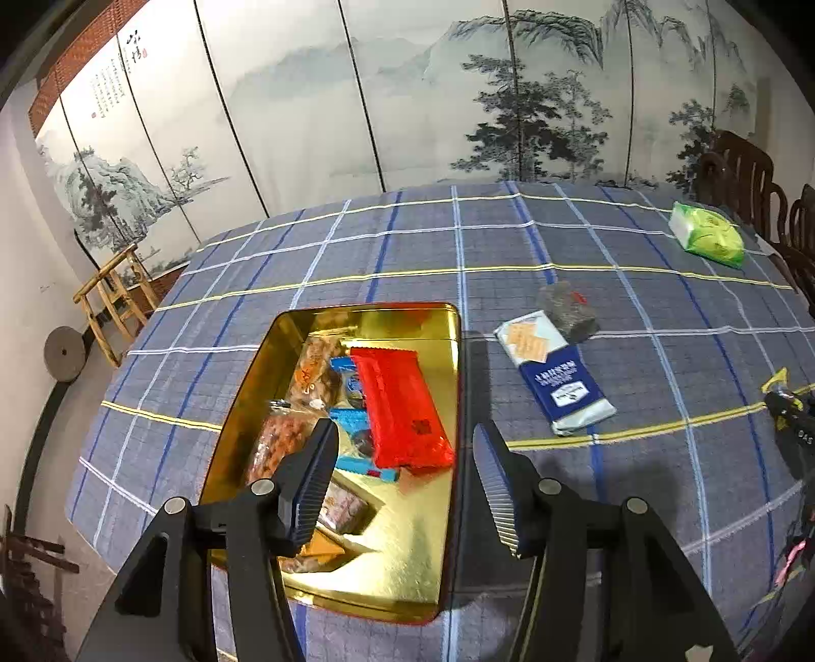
> If a zoomed-in crop is centered on the red packet at (400, 408) and I want it on the blue packet at (558, 380) instead, which way do I slide the crop, right or left?
Right.
> To push the blue packet at (558, 380) off the farther of the photo's left and right edges, which side of it do I poke, left or right?
Right.
